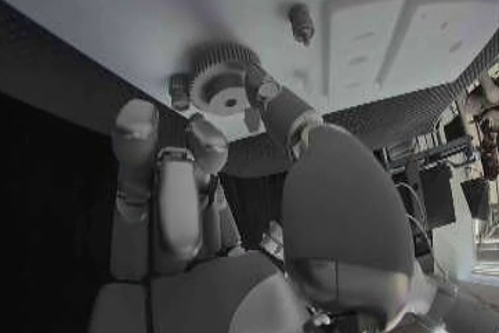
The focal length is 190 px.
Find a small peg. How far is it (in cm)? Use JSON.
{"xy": [302, 22], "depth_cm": 9.7}
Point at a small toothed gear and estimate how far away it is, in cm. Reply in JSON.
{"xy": [223, 76], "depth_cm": 13.1}
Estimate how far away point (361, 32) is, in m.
0.11
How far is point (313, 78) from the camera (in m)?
0.17
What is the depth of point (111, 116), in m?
0.19
